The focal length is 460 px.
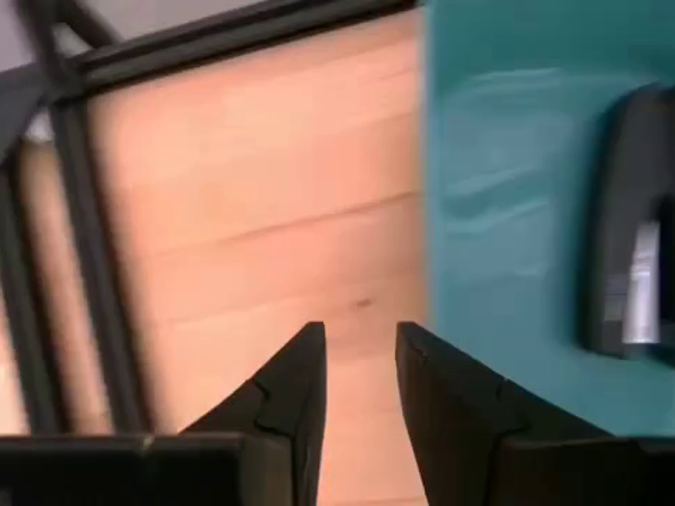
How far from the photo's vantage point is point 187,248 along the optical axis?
11.39 inches

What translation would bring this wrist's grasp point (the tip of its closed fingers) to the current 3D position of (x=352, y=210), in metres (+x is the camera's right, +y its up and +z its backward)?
(0.004, 0.047, -0.175)

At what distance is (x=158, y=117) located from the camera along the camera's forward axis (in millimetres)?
292

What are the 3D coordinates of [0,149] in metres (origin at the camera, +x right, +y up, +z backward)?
(-0.210, 0.064, -0.271)

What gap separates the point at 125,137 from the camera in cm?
29.3

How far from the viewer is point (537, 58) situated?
259mm

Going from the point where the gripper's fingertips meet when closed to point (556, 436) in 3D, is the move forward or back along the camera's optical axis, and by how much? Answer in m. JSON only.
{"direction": "back", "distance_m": 0.052}

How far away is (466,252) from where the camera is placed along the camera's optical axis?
0.916ft

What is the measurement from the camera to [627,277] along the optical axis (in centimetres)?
25.2

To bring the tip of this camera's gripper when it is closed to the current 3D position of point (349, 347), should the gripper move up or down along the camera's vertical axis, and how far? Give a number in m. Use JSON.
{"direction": "down", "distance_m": 0.038}

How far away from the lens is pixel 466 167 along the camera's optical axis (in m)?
0.280

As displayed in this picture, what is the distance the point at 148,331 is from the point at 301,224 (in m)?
0.121

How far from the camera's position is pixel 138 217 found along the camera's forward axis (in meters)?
0.291

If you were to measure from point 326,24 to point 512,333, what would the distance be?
0.222 meters

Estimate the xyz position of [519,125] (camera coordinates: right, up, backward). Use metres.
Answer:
(0.109, 0.077, -0.280)

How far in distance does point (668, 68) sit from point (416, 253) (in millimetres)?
171

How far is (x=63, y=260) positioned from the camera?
0.935 feet

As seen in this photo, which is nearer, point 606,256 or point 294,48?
point 606,256

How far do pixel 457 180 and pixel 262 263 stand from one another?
5.14 inches

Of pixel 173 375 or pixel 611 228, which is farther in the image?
pixel 173 375

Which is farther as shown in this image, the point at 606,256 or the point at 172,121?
the point at 172,121

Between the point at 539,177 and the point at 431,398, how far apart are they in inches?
9.24

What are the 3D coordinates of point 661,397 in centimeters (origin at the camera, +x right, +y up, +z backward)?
(19.1, -8.5, -27.5)

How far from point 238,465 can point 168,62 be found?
0.299 m

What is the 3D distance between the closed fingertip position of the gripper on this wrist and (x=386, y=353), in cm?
17.7
